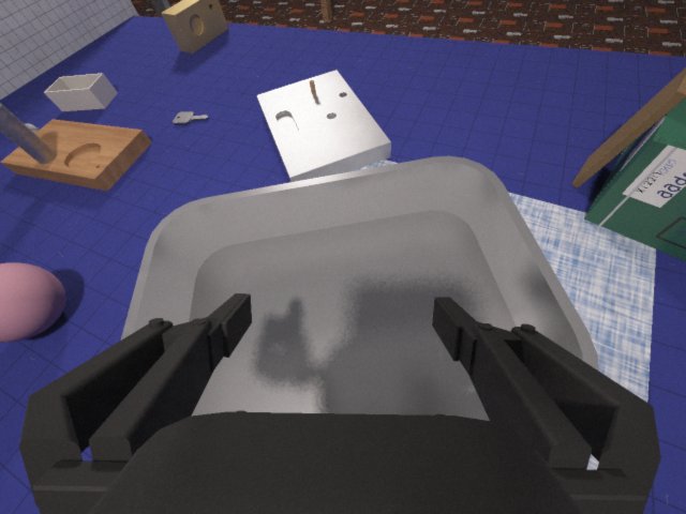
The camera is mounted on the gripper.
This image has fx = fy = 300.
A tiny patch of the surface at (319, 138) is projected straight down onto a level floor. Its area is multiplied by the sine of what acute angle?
90 deg
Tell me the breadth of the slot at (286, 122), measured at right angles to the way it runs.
0.018 meters
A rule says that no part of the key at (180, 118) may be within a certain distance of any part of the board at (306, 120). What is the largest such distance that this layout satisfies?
0.069 meters
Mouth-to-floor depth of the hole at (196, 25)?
0.005 meters
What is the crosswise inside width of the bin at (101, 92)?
0.036 meters
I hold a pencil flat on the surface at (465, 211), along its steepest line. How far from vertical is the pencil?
0 deg
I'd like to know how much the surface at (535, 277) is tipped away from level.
90 deg
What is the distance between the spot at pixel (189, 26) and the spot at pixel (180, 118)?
0.200 meters
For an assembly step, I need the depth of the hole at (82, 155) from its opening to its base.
0.005 meters
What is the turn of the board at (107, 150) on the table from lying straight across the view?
17 deg
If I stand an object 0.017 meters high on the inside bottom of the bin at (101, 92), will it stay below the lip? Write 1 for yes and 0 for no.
1
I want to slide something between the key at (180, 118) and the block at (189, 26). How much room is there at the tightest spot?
0.172 meters
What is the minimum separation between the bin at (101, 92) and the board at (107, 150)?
0.048 meters
